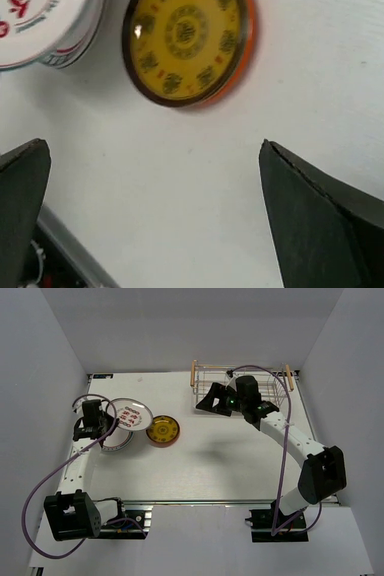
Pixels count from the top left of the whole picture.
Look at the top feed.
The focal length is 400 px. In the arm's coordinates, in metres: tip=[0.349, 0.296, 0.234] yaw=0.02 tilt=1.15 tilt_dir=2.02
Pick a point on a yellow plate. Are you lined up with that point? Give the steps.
Yellow plate: at (188, 29)
Where the gripper would land if it went straight down: (352, 146)
Gap right in the image ≈ -0.149 m
Gap up in the image ≈ 0.116 m
Image right, in the arm's axes = (cos(yaw), sin(yaw)) = (cos(0.02), sin(0.02)) = (1.000, 0.020)
Image up, in the arm's axes = (-sin(yaw), cos(yaw)) = (-0.020, 1.000)
Move = gap right × image right + gap up × image up = -0.149 × (1.000, 0.020) + 0.116 × (-0.020, 1.000) = (-0.151, 0.113) m
Goal = tip + move = (0.349, 0.296) + (-0.151, 0.113) = (0.198, 0.409) m
Length of the move = √((-0.151)² + 0.113²) = 0.189 m
Lined up (within 0.02 m)? 0.189 ≥ 0.02, so no
